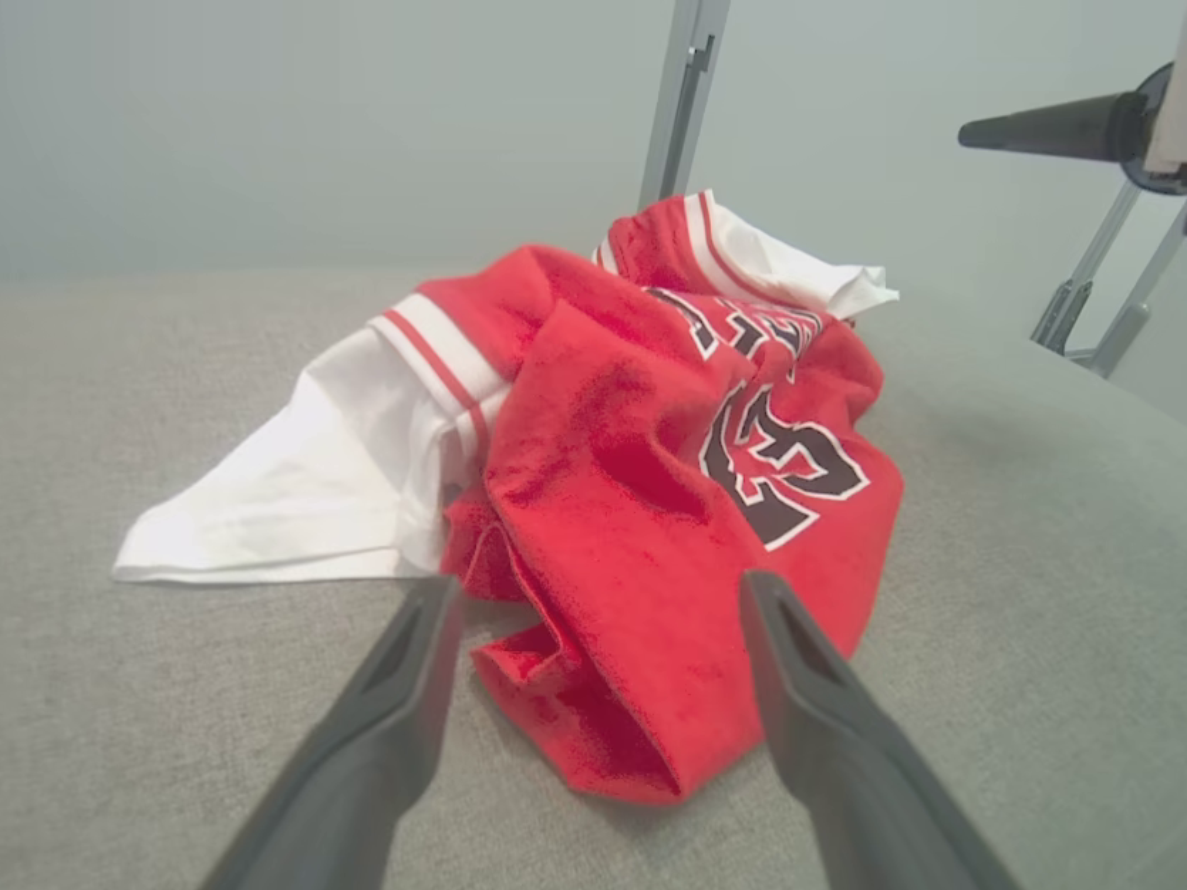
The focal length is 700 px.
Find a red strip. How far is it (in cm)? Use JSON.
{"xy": [451, 381], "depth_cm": 19.4}
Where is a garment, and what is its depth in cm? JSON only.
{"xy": [596, 407], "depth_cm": 19.4}
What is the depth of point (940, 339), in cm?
50.8
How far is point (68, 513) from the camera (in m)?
0.21
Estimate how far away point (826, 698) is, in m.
0.08
